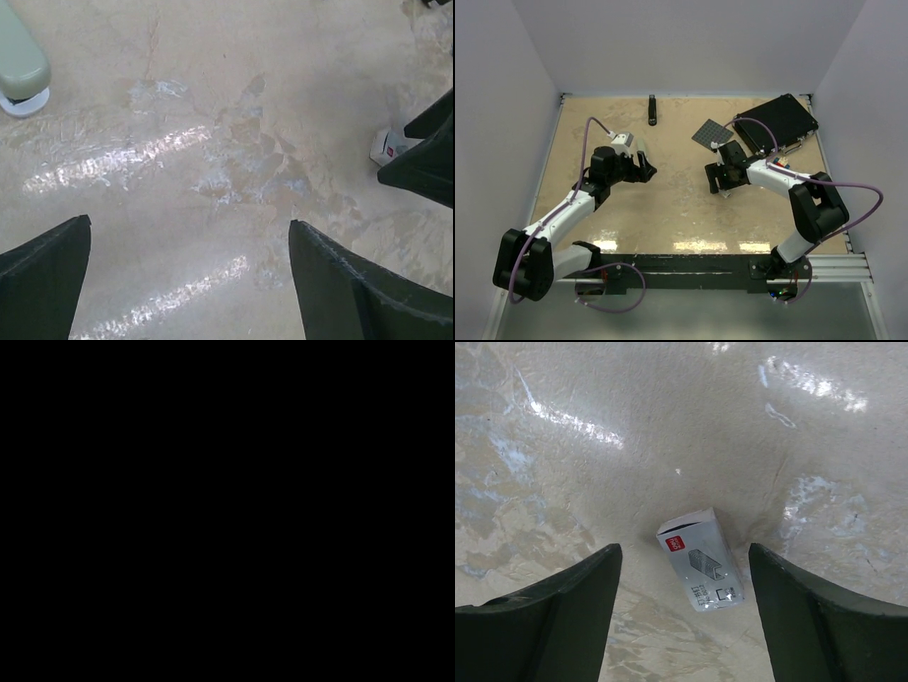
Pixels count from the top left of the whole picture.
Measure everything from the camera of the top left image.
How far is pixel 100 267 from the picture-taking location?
0.240 metres

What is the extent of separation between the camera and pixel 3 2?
0.193 meters

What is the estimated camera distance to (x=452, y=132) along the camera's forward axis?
0.874ft

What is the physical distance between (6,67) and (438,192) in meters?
0.309

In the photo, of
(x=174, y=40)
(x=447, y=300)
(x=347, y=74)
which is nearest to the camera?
(x=447, y=300)

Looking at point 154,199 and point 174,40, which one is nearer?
point 154,199

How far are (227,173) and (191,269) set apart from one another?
7.7cm

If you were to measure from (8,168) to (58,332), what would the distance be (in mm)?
145

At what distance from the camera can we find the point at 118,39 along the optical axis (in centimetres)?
26.9

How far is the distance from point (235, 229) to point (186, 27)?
0.161 metres

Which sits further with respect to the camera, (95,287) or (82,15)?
(82,15)

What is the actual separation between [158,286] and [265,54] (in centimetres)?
20.7

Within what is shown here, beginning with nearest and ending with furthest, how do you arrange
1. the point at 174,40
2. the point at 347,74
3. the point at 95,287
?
the point at 95,287 → the point at 174,40 → the point at 347,74

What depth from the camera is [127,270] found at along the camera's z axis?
24.8 centimetres

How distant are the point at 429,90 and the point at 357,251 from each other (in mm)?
213

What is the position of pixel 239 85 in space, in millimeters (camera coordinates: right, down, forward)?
(10, -69, 312)

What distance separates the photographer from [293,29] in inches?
13.78

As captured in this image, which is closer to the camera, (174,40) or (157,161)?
(157,161)

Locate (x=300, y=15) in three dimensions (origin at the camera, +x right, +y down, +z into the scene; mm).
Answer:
(69, -142, 357)

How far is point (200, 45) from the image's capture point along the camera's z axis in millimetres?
300

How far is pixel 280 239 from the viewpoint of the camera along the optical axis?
0.308 metres

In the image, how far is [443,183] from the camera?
0.299 meters

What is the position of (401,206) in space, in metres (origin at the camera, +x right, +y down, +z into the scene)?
(0.172, 0.036, 0.382)
